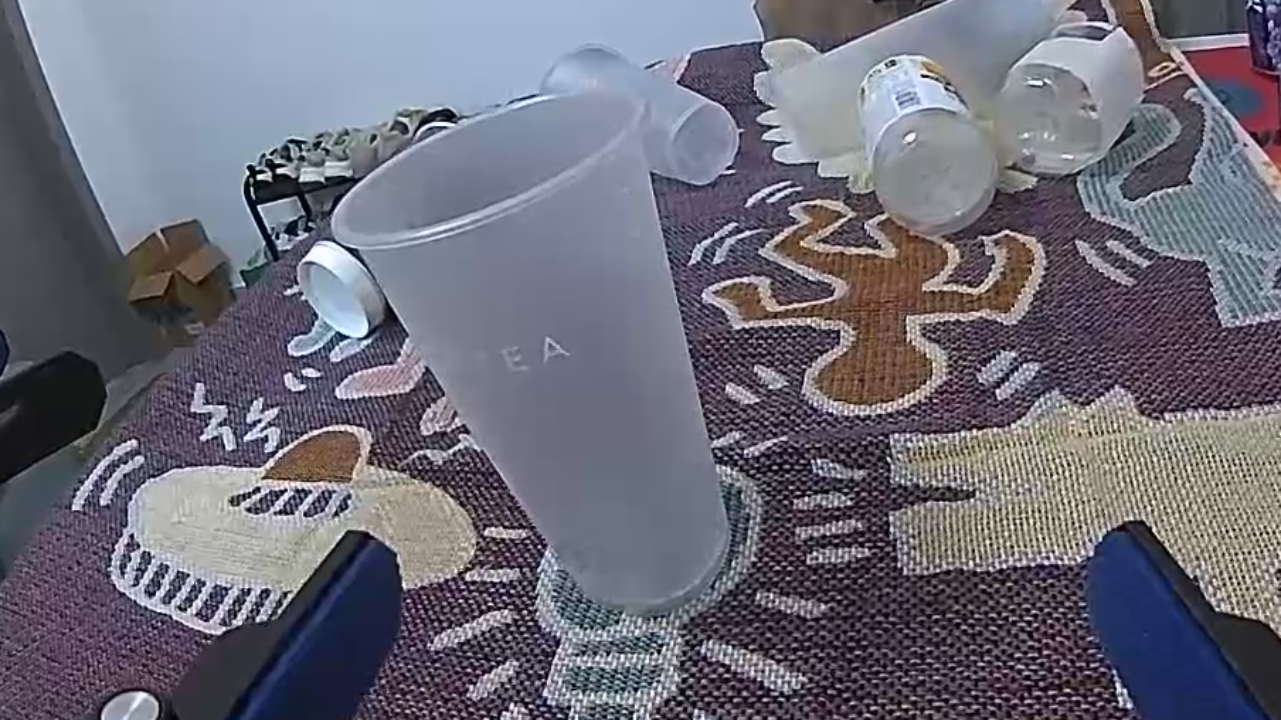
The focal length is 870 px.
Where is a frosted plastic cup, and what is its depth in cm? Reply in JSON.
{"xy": [509, 234], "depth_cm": 18.6}
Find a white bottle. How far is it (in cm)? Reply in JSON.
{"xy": [934, 163], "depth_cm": 41.6}
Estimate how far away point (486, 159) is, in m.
0.252
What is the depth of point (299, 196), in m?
2.126
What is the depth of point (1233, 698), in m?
0.068
